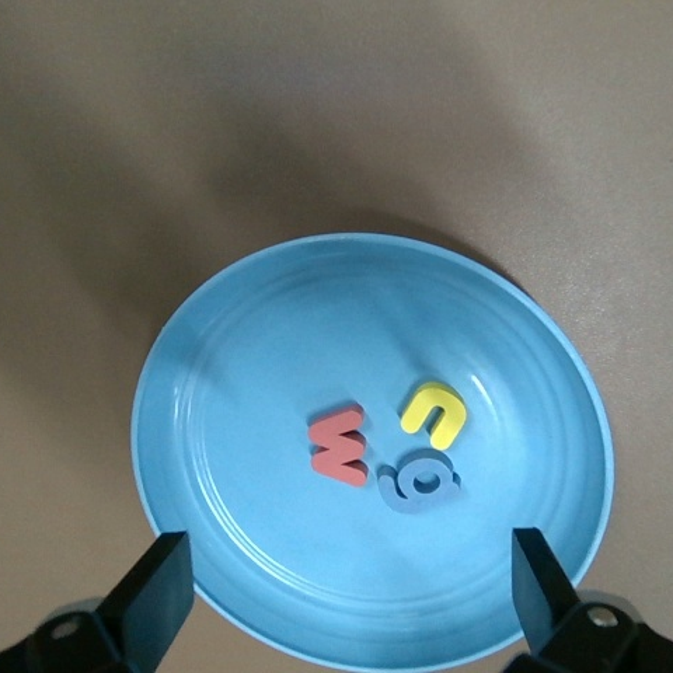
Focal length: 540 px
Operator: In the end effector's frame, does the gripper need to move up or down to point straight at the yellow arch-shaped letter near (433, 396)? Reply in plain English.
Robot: For pointing at the yellow arch-shaped letter near (433, 396), the required vertical shift in gripper coordinates is up.
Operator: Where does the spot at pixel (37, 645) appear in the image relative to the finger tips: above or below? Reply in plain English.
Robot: The spot at pixel (37, 645) appears below the finger tips in the image.
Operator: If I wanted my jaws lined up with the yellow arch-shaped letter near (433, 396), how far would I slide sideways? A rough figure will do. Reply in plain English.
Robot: To be in line with the yellow arch-shaped letter near (433, 396), the fingertips should slide 0.03 meters to the right.
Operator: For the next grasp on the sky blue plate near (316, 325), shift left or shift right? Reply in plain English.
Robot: Relative to my fingers, the sky blue plate near (316, 325) is on my left.
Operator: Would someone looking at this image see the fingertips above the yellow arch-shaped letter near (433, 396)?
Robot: No.
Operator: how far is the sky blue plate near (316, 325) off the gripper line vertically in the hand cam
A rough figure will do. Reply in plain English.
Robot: In the wrist camera image, the vertical offset of the sky blue plate near (316, 325) from the gripper's pointing line is 0.06 meters up.
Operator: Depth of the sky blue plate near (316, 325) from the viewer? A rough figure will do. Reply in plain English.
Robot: Seen from the camera, the sky blue plate near (316, 325) lies at a depth of 0.22 meters.
